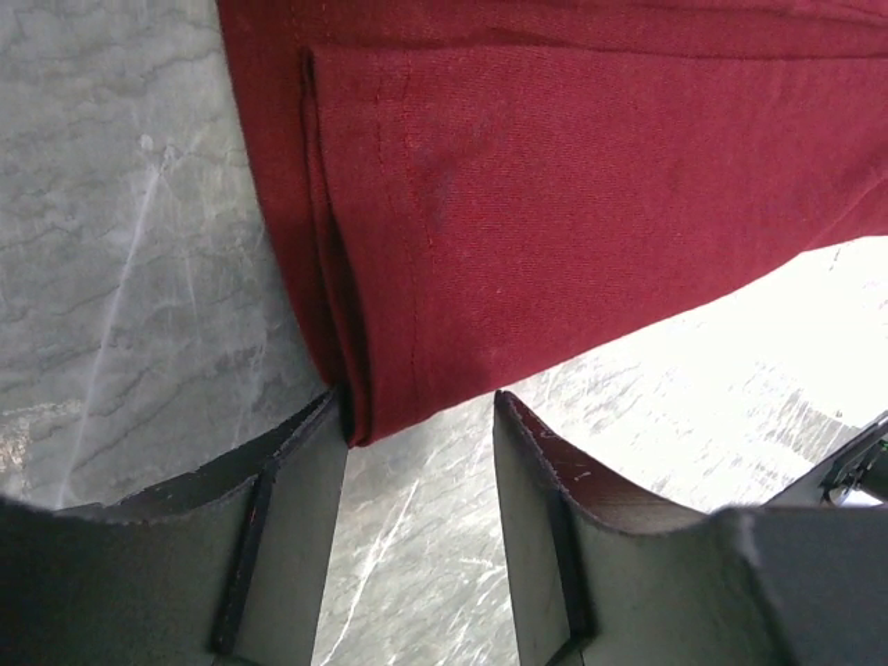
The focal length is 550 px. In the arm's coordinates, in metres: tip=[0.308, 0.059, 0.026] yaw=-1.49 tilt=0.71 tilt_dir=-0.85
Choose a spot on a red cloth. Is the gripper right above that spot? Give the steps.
Red cloth: pixel (501, 183)
Where the gripper would land: (414, 395)
Gap right in the image: about 0.032 m
Gap up in the image: about 0.054 m
Image right, in the arm's axes = (cos(yaw), sin(yaw)) = (cos(-1.49), sin(-1.49)) = (0.081, -0.997)
Image up, in the arm's axes = (-sin(yaw), cos(yaw)) = (0.997, 0.081)
Move = gap right * image right + gap up * image up = 0.032 * (0.081, -0.997) + 0.054 * (0.997, 0.081) = (0.056, -0.028) m
Goal = tip + move = (0.308, 0.059) + (0.056, -0.028) = (0.364, 0.031) m
Length of the move = sqrt(0.056^2 + (-0.028)^2) = 0.063 m
Lined up (within 0.02 m)? 0.063 >= 0.02, so no
